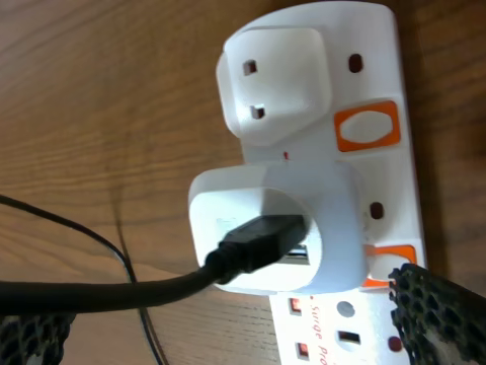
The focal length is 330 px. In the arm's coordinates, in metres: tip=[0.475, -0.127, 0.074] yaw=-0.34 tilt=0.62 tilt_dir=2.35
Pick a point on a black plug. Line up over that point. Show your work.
Black plug: pixel (255, 244)
Where the gripper would land: (256, 269)
Error right in the picture: about 0.013 m
Error up in the picture: about 0.020 m
Picture right, in the arm's axes = (cos(yaw), sin(yaw)) = (cos(-0.34), sin(-0.34)) = (0.943, -0.333)
Picture up, in the arm's axes = (-sin(yaw), cos(yaw)) = (0.333, 0.943)
Move = error right * picture right + error up * picture up = 0.013 * (0.943, -0.333) + 0.020 * (0.333, 0.943) = (0.019, 0.015) m
Target = tip + move = (0.475, -0.127) + (0.019, 0.015) = (0.494, -0.112) m
Distance to move = sqrt(0.019^2 + 0.015^2) = 0.024 m
Lined up already (within 0.02 m)? 0.024 >= 0.02, so no
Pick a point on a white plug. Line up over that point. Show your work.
White plug: pixel (273, 65)
Where the gripper would land: (256, 269)
Error right in the picture: about -0.008 m (measured parallel to the ground, though from here the point appears right of the landing spot)
Error up in the picture: about 0.073 m
Picture right, in the arm's axes = (cos(yaw), sin(yaw)) = (cos(-0.34), sin(-0.34)) = (0.943, -0.333)
Picture up, in the arm's axes = (-sin(yaw), cos(yaw)) = (0.333, 0.943)
Move = error right * picture right + error up * picture up = -0.008 * (0.943, -0.333) + 0.073 * (0.333, 0.943) = (0.017, 0.072) m
Target = tip + move = (0.475, -0.127) + (0.017, 0.072) = (0.492, -0.055) m
Distance to move = sqrt(0.017^2 + 0.072^2) = 0.074 m
Lined up already (within 0.02 m)? 0.074 >= 0.02, so no
